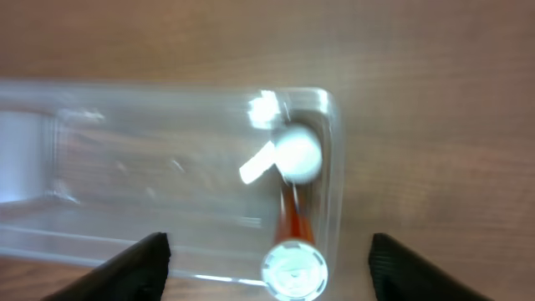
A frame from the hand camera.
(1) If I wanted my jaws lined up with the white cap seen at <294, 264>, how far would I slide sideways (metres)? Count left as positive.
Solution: -0.016
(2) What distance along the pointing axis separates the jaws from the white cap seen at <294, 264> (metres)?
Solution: 0.038
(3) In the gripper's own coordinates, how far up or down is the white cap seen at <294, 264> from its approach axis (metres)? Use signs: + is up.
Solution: -0.049
